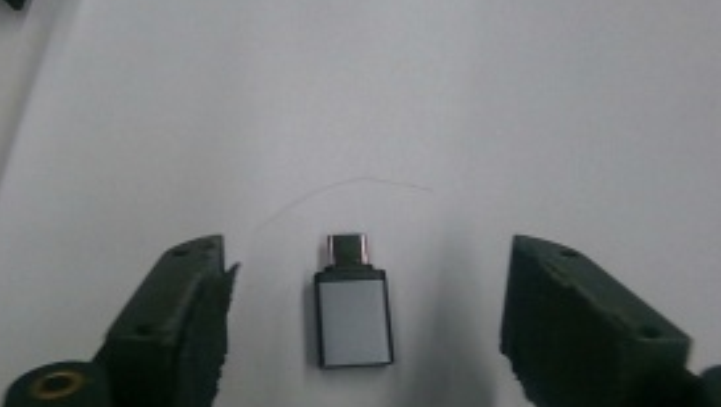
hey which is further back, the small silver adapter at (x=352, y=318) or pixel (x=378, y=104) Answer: pixel (x=378, y=104)
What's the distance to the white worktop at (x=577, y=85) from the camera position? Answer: 0.142 meters
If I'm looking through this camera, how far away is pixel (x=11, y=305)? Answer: 0.110 meters
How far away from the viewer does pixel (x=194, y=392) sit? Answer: 0.071 meters
